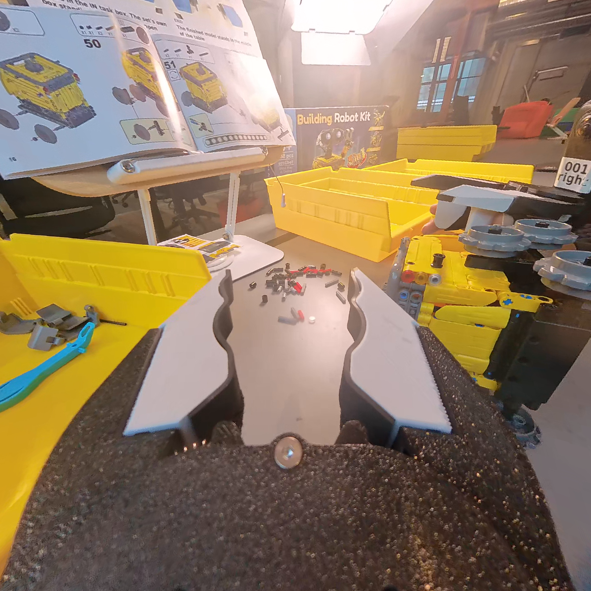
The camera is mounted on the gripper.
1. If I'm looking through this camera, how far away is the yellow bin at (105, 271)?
0.267 m
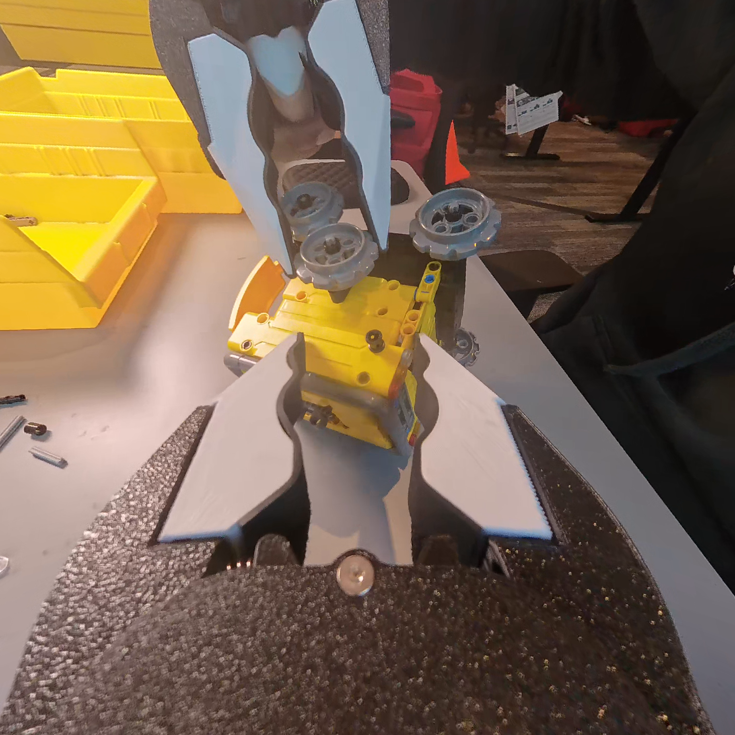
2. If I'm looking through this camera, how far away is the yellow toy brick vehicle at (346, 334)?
0.151 m
